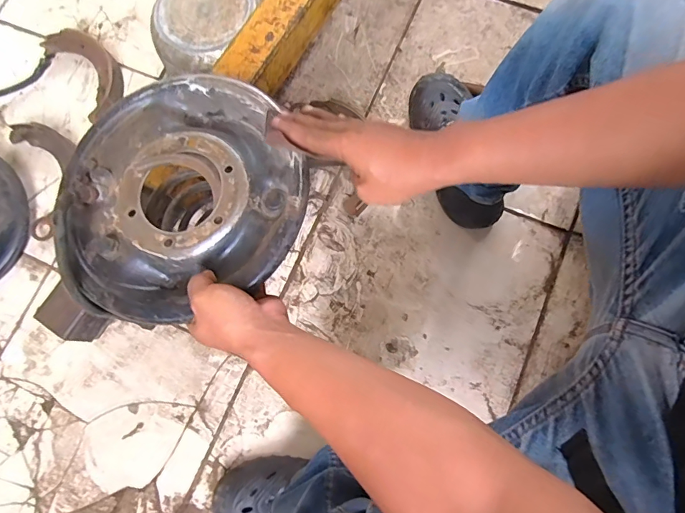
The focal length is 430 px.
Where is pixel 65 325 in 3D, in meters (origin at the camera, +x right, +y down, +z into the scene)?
(-0.373, 0.093, 0.581)

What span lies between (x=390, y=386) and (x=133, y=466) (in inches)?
22.70

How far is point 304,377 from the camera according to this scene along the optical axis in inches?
12.86

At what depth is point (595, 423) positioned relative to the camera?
1.062 ft

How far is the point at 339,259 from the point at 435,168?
0.409 m

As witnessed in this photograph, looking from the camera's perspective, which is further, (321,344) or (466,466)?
(321,344)

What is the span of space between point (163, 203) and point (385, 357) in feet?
1.334

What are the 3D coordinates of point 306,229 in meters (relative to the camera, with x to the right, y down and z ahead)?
(-0.063, -0.047, 0.752)

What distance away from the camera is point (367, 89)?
2.664 feet

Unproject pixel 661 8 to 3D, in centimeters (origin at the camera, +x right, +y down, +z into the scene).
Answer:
(23.8, -18.5, 32.1)

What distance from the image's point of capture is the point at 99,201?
464mm

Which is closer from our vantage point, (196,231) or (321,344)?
(321,344)

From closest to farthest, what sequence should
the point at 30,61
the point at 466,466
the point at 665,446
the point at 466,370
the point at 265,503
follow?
1. the point at 466,466
2. the point at 665,446
3. the point at 265,503
4. the point at 466,370
5. the point at 30,61

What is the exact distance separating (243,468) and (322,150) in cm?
50.8

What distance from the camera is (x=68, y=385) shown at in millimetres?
711

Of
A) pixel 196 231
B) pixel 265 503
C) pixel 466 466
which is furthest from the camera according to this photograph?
pixel 265 503

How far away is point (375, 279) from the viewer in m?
0.725

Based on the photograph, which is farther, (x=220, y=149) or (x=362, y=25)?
(x=362, y=25)

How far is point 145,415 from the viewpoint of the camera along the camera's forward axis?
0.699 metres

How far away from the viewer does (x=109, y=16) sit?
2.827ft

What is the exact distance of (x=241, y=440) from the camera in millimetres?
685

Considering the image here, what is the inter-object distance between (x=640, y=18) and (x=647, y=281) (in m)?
0.205

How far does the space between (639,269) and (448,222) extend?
0.390m
